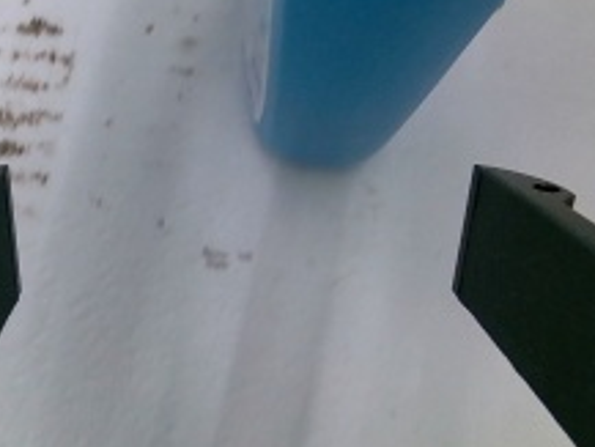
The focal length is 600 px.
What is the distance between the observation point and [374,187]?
200 mm

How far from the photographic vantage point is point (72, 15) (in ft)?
0.648

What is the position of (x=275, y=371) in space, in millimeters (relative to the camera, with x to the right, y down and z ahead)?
(-8, 46, 189)

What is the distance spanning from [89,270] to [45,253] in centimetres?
1.6

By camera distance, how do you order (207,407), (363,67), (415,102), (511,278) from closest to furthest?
(511,278)
(363,67)
(415,102)
(207,407)

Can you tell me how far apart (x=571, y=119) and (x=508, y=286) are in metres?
0.131

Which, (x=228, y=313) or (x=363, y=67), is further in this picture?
(x=228, y=313)

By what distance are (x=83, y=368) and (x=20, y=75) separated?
0.337 ft

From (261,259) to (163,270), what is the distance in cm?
3.2

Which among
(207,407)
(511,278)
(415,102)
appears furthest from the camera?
(207,407)

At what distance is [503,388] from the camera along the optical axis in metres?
0.197

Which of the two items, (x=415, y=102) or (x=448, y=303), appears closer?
(x=415, y=102)

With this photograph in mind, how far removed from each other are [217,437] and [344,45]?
0.123 m

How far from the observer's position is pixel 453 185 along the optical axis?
0.667ft

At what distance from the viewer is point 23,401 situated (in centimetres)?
18.0

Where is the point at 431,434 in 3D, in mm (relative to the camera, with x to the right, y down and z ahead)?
(39, 63, 192)

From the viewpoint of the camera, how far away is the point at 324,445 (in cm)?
18.8

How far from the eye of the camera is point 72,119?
19.3 cm

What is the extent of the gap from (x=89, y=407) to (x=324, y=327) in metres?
0.078

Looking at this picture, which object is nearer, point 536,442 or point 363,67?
point 363,67

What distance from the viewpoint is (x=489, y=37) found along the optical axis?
212 millimetres

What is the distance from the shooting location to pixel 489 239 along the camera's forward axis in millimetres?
106

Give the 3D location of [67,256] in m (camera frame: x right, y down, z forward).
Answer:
(-0.075, 0.011, 0.187)
